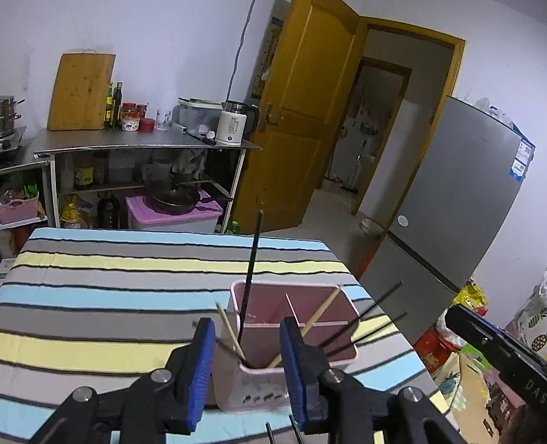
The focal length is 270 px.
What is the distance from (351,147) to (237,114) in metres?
2.957

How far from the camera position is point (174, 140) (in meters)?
1.221

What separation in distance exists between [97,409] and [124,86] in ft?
5.264

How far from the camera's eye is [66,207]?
3.806 ft

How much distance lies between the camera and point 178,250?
0.517 metres

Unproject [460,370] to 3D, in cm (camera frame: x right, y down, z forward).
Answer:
(81.3, 57.5, 78.2)

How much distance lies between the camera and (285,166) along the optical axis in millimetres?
1900

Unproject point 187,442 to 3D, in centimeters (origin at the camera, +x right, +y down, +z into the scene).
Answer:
(-8.9, 24.0, 20.6)

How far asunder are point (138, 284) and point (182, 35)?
59.93 inches

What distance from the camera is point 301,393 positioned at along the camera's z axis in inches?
2.71

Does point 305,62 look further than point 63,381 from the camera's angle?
Yes

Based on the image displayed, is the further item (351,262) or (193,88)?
(351,262)

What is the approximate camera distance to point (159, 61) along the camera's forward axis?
124.4cm

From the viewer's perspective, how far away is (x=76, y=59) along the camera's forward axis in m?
0.898

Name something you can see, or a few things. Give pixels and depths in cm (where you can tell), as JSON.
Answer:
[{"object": "wooden chopstick", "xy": [231, 334], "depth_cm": 23.7}, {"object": "black chopstick", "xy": [251, 268]}, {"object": "striped tablecloth", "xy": [85, 287], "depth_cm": 33.4}, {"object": "pink holder", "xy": [329, 350]}]

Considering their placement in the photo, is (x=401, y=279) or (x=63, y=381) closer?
(x=63, y=381)

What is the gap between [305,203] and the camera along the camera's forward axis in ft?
7.714

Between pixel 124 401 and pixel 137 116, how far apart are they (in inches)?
60.93
